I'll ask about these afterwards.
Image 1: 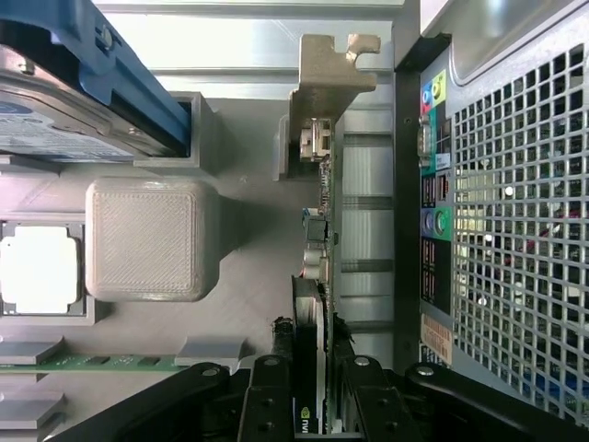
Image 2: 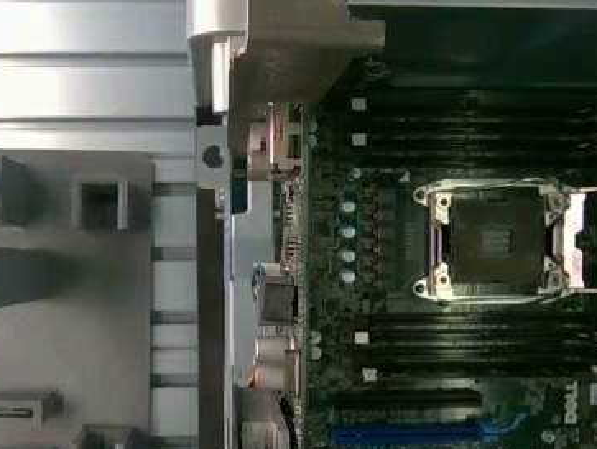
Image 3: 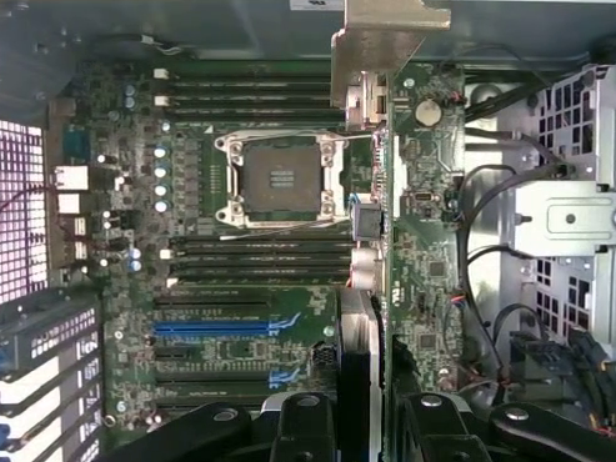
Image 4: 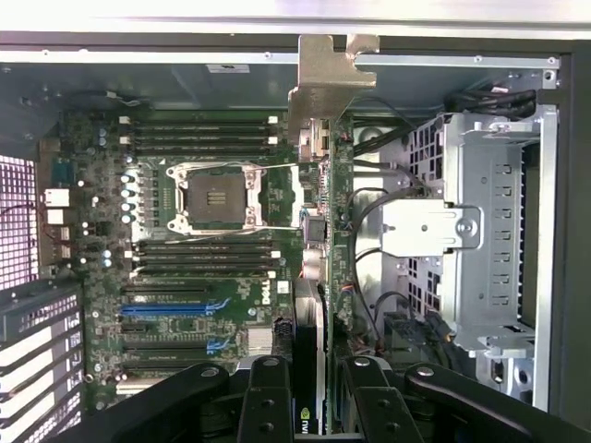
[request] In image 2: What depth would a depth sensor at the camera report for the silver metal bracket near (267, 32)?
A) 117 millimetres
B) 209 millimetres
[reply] A)
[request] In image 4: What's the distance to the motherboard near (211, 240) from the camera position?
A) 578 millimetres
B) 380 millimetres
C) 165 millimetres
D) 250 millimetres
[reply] B)
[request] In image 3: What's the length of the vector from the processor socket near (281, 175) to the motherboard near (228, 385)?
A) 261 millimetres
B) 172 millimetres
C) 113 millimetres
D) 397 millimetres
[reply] B)
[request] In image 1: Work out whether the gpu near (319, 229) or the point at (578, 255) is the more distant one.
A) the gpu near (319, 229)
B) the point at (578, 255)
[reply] A)
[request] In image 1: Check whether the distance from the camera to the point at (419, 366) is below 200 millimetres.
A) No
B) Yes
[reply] B)
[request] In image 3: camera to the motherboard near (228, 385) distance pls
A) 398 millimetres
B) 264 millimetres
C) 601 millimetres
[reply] A)
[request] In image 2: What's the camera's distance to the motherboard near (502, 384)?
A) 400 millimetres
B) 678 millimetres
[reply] A)
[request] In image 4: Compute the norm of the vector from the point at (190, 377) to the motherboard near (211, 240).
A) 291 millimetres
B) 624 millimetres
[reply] A)
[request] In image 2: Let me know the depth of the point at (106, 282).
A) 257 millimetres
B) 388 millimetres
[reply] B)
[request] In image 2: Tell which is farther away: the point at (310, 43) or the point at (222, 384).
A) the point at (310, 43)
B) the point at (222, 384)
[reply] B)
